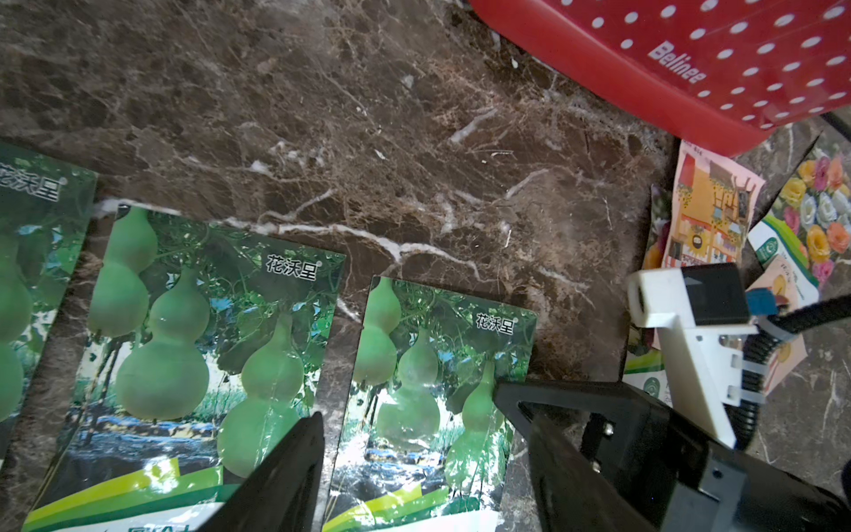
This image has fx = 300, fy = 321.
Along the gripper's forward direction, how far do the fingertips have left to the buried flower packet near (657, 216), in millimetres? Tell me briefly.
175 mm ahead.

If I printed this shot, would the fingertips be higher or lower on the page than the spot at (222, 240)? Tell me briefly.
In the shot, the fingertips appear lower than the spot at (222, 240).

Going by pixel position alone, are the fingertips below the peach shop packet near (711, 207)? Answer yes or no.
Yes.

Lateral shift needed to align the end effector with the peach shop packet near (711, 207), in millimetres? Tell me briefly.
Just about 253 mm to the right.

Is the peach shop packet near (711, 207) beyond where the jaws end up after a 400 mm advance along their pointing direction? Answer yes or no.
No

